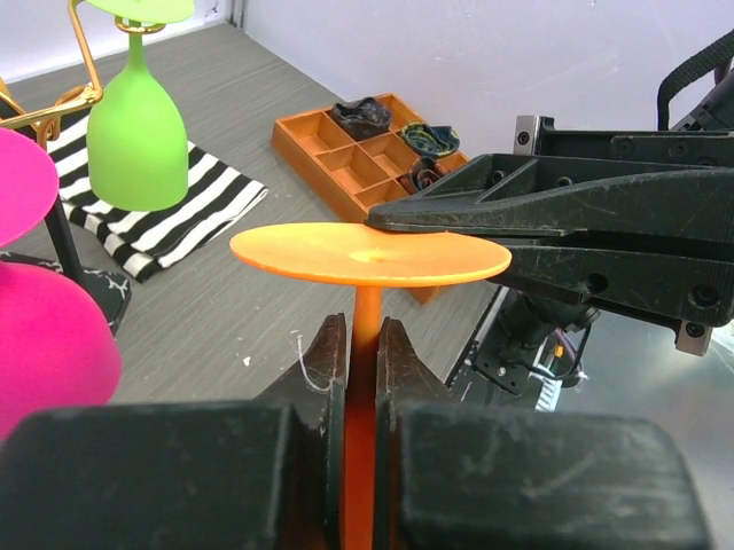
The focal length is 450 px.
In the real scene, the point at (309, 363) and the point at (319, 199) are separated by 23 inches, point to point.
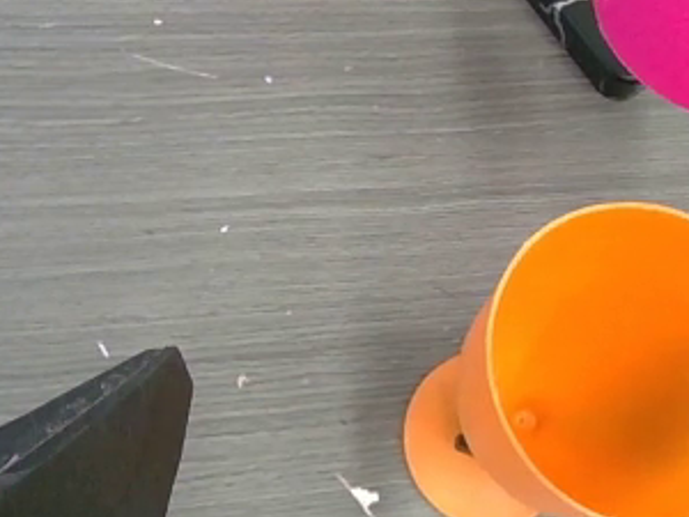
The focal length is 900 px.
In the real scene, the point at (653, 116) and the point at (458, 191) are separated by 4 inches, point to point.
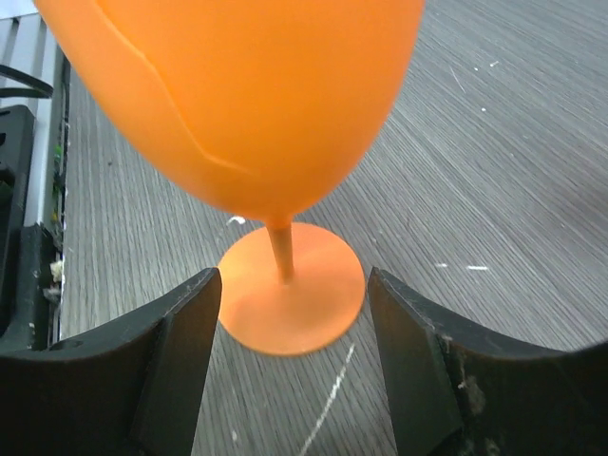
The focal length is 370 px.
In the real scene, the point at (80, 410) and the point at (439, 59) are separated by 13 inches, point to point.
